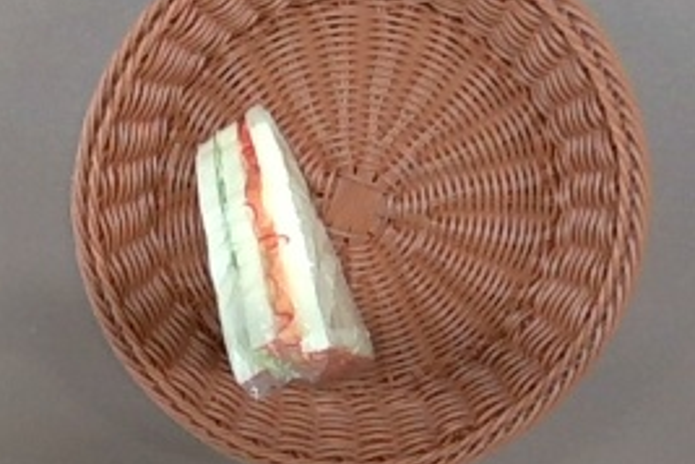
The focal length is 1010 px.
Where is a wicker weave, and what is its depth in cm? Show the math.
Pixel: (446, 92)
Opposite edges: (74, 194), (646, 194)
Size in pixels = 646 - 74 = 572 px
Actual size ≈ 29.0 cm
Distance = focal length × actual size / size in pixels = 1010 × 29.0 / 572 = 51.2 cm
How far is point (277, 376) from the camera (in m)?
0.473
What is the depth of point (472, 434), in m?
0.549
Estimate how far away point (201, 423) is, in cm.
55.4
